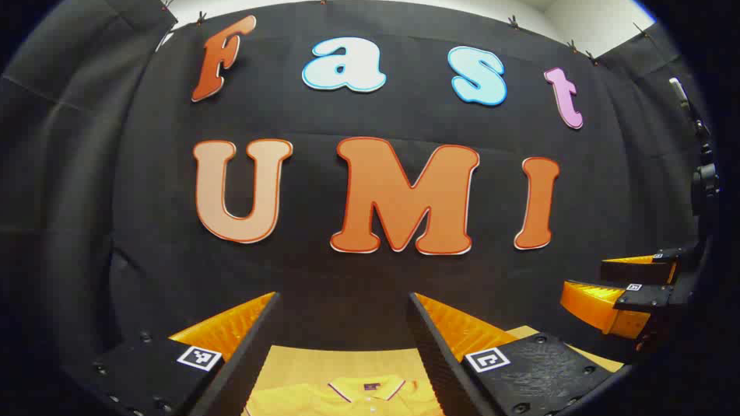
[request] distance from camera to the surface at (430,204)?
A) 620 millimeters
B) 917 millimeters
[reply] A
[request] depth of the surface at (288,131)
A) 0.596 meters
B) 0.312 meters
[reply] A
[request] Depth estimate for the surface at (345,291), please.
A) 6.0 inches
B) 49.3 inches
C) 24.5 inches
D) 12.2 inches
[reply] C
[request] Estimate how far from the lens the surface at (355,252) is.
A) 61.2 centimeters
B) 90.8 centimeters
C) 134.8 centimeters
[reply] A
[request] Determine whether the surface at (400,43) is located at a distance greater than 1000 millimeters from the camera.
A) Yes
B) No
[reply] B
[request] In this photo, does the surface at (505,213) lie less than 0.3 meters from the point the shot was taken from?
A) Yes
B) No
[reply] B
